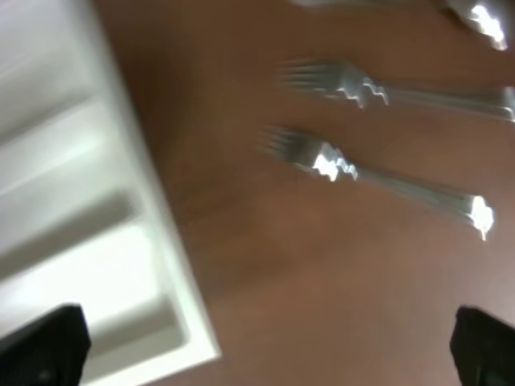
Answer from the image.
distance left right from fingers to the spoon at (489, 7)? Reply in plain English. For the fingers to line up with the spoon at (489, 7), the hand should shift 16.9 cm right.
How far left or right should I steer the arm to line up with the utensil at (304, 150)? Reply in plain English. In the left-right direction, the utensil at (304, 150) is displaced from the claw by 3.0 cm right.
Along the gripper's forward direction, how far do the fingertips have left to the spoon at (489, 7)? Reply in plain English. In the gripper's forward direction, the gap from the tips to the spoon at (489, 7) measures 24.7 cm.
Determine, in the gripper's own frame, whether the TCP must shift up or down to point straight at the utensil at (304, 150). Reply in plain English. For pointing at the utensil at (304, 150), the required vertical shift in the end effector's frame is down.
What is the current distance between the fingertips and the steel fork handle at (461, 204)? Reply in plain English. Measured from the fingertips, the steel fork handle at (461, 204) is 24.7 cm away.
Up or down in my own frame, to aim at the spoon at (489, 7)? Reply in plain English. To point straight at the spoon at (489, 7), the robot's hand shifts in its camera picture up.
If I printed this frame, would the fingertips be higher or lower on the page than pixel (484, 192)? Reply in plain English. The fingertips are lower in the frame.
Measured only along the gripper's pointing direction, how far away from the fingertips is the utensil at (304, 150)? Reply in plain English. Counting only the direction the gripper points, the utensil at (304, 150) is ahead of the jaw tips by 22.3 cm.
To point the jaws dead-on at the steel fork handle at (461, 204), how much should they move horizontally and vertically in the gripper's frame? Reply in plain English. The alignment correction needed for the steel fork handle at (461, 204) in gripper coordinates is 14.8 cm right and 6.3 cm down.
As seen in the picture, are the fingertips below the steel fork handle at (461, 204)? Yes.
